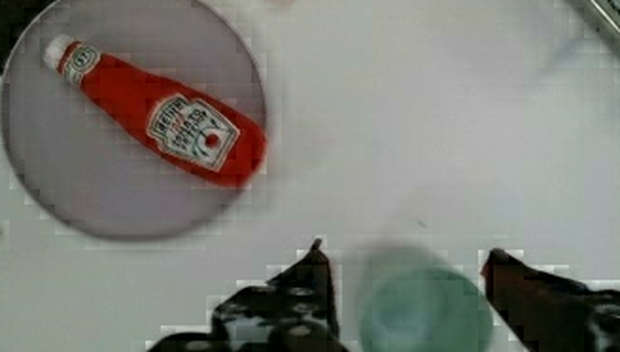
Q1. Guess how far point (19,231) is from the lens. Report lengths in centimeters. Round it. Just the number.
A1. 54

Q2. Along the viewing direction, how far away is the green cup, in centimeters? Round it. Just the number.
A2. 57

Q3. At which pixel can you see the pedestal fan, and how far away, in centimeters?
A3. Pedestal fan not visible

